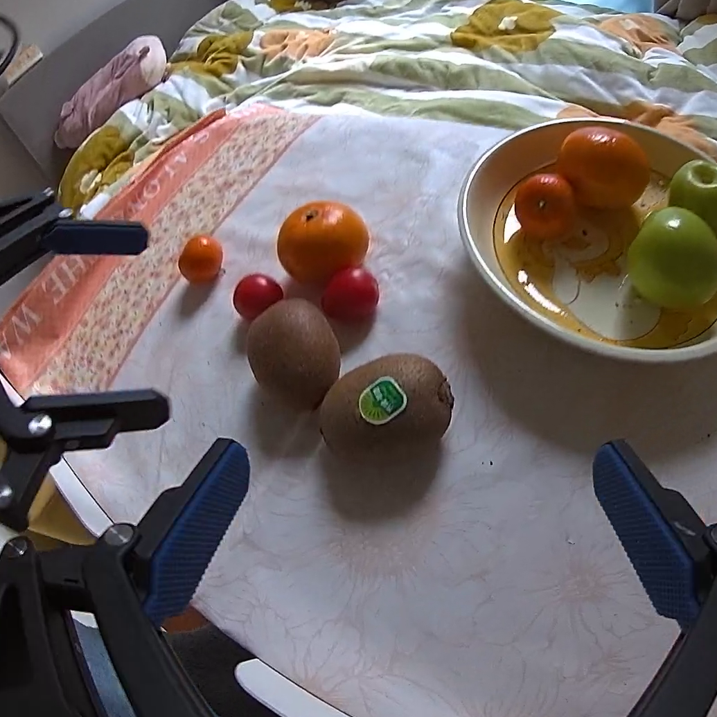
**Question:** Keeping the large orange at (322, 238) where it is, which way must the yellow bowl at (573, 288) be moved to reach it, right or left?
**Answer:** left

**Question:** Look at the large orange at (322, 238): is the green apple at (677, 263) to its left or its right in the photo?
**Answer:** right

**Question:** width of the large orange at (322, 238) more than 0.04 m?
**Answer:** Yes.

